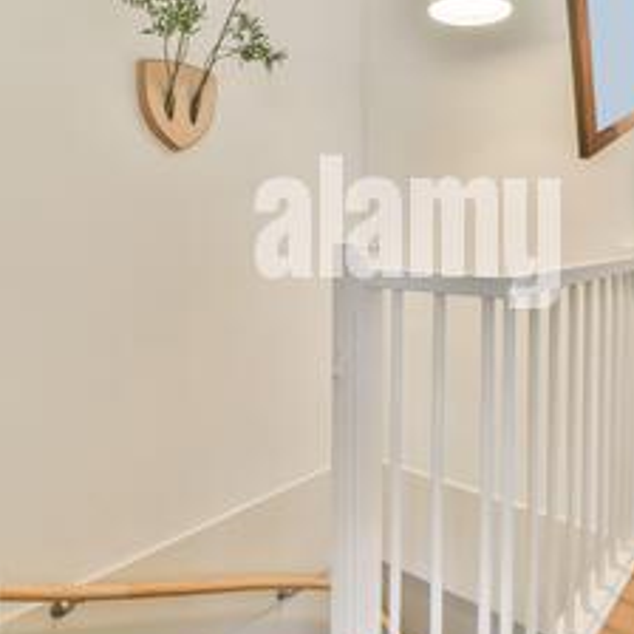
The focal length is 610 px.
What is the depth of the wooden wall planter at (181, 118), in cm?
183.4
